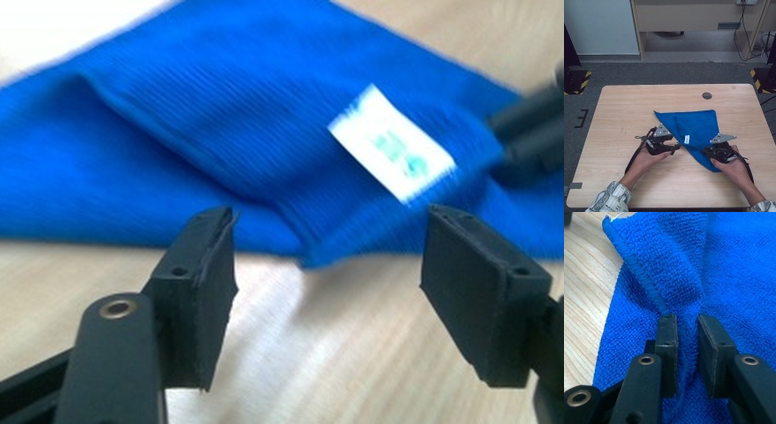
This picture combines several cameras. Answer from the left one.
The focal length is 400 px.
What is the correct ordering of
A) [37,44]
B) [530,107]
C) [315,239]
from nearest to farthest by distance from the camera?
[315,239], [530,107], [37,44]

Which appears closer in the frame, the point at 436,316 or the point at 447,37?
the point at 436,316

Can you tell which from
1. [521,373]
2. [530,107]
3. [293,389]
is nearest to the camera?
[521,373]

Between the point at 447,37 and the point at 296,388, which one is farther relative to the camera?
the point at 447,37

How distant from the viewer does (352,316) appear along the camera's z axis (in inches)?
5.53

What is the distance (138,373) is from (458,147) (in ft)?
0.494

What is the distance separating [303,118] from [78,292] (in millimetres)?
106

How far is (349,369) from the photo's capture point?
0.129 m

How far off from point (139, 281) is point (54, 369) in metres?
0.078

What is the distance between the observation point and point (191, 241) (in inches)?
3.30

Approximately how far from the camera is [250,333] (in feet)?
0.438

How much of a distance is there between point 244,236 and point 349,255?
0.134ft

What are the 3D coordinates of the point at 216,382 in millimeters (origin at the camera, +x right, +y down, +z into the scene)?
(-20, 53, 123)

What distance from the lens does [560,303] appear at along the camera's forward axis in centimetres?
6.4

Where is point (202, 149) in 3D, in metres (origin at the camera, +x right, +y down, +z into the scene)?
(-0.032, -0.025, 0.160)

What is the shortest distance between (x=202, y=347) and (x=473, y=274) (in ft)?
0.177

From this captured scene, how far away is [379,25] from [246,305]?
0.208m

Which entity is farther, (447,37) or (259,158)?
(447,37)

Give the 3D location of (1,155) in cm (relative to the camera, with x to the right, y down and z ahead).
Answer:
(-11.2, -2.3, 15.8)

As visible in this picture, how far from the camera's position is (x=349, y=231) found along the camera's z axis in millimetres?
148

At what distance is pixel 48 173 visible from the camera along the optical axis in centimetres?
15.5

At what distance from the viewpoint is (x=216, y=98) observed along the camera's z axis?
6.33 inches

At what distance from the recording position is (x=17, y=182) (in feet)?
0.492
